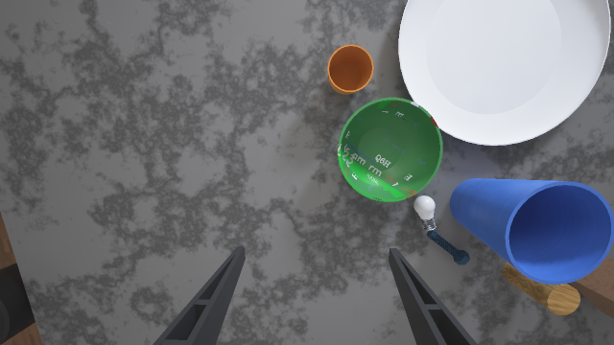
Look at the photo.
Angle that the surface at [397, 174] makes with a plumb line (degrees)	52
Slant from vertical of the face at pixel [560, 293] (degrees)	90
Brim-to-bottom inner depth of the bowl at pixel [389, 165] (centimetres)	4.0
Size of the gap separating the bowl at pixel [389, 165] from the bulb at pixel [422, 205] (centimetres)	2.4
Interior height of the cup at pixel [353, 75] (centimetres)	3.7
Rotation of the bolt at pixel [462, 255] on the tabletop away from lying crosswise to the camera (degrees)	38
